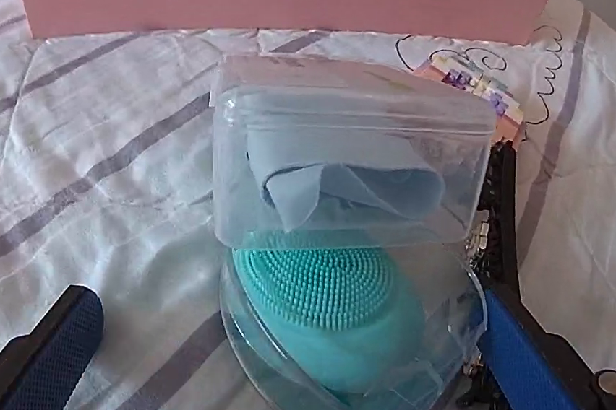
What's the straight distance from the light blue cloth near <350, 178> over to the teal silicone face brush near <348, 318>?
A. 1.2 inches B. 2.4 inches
A
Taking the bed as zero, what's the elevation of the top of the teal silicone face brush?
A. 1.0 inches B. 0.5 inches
A
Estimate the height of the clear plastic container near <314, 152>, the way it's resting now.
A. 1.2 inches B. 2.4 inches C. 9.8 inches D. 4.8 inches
B
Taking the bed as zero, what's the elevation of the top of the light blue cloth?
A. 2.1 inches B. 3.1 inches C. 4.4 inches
A
